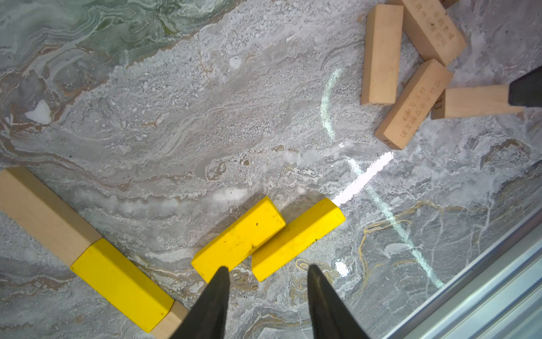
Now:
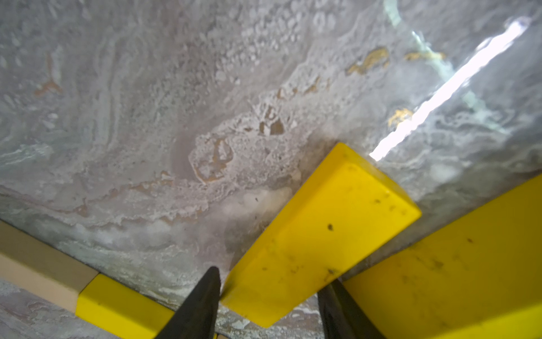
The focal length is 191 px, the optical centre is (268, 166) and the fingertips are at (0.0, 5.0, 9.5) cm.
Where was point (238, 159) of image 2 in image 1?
[228, 172]
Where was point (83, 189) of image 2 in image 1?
[135, 173]
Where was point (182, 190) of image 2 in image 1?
[195, 182]
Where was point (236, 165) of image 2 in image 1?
[226, 175]
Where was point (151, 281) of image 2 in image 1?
[143, 246]
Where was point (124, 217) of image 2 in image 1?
[151, 194]
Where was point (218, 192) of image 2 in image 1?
[213, 186]
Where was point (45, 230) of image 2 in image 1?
[80, 197]
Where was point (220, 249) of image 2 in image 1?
[202, 221]
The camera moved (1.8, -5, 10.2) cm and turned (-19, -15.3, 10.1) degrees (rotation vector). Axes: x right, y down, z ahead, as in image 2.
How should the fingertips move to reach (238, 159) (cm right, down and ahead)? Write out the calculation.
Match in image 1: (228, 172)
Lens distortion: small
Without the rotation = (228, 172) rotated by (19, 15.3, -10.1) degrees = (275, 110)
Parallax in y = 110 − 159 = -49 px
Pixels from centre = 110 − 166 = -56 px
Depth = (focal length × move down − pixels from centre × move ahead) ÷ parallax = (191 × (-5) − (-56) × 10.2) ÷ (-49) = (-955 − (-571.2)) ÷ (-49) = -383.8 ÷ (-49) = 7.8 cm
Right of the camera = (x − centre x) × depth ÷ focal length = (238 − 268) × 7.8 ÷ 191 = -1.2 cm
Down from the camera = (y − centre y) × depth ÷ focal length = (159 − 166) × 7.8 ÷ 191 = -0.3 cm
Offset = (right, down, depth) − fingertips = (-1.2, -0.3, 7.8) − (0.0, 5.0, 9.5) = (-1.2, -5.3, -1.7) cm
If I closed now, would that point be between the fingertips? no
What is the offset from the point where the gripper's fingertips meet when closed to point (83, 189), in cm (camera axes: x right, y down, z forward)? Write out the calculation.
Match in image 1: (135, 173)
Lens distortion: small
Without the rotation = (135, 173) rotated by (19, 15.3, -10.1) degrees = (196, 128)
Parallax in x = 196 − 83 = 113 px
Pixels from centre = 196 − 268 = -72 px
Depth = (focal length × move right − pixels from centre × move ahead) ÷ parallax = (191 × 1.8 − (-72) × 10.2) ÷ 113 = (343.8 − (-734.4)) ÷ 113 = 1078.2 ÷ 113 = 9.5 cm
Right of the camera = (x − centre x) × depth ÷ focal length = (83 − 268) × 9.5 ÷ 191 = -9.2 cm
Down from the camera = (y − centre y) × depth ÷ focal length = (189 − 166) × 9.5 ÷ 191 = 1.1 cm
Offset = (right, down, depth) − fingertips = (-9.2, 1.1, 9.5) − (0.0, 5.0, 9.5) = (-9.2, -3.9, 0.0) cm
If I closed now, would that point be between the fingertips? no
